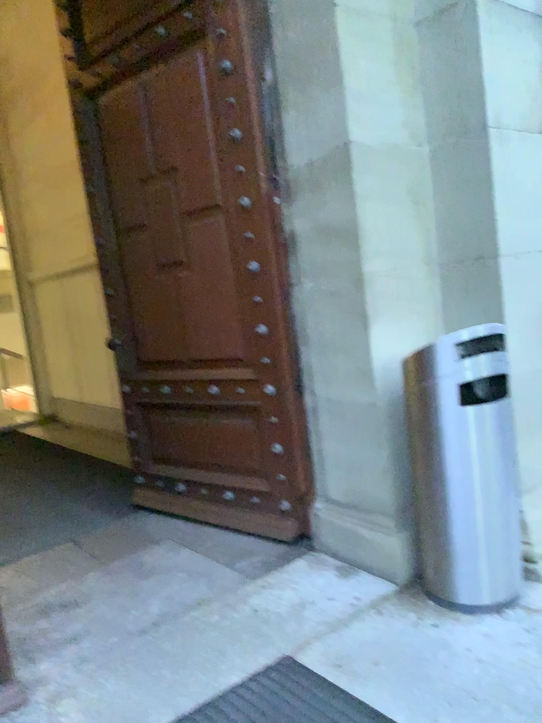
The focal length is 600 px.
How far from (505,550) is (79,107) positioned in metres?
3.40

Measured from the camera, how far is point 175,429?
140 inches

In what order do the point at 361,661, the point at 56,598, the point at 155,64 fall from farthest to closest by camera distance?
the point at 155,64 > the point at 56,598 > the point at 361,661

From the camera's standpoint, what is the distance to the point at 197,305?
3.25 meters

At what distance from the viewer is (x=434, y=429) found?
2164mm

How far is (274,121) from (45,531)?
8.78ft

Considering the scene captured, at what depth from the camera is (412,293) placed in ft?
8.36

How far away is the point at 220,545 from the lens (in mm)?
3098

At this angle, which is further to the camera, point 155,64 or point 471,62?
point 155,64

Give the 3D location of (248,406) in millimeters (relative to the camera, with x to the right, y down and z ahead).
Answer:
(-111, 277, 3129)

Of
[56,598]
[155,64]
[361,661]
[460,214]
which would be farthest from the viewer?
[155,64]

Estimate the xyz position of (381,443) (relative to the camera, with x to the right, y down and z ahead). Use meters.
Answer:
(0.46, 0.37, 2.49)

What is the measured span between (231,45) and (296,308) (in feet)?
4.14

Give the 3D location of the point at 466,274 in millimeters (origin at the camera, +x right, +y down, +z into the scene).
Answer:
(835, -339, 2557)

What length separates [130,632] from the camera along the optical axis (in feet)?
7.62

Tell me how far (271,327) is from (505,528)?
135cm

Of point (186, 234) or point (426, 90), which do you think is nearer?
point (426, 90)

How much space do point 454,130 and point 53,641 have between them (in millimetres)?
2609

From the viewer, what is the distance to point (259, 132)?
2.76 meters

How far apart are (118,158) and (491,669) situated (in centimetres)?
308

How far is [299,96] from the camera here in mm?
2533

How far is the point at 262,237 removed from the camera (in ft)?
9.33
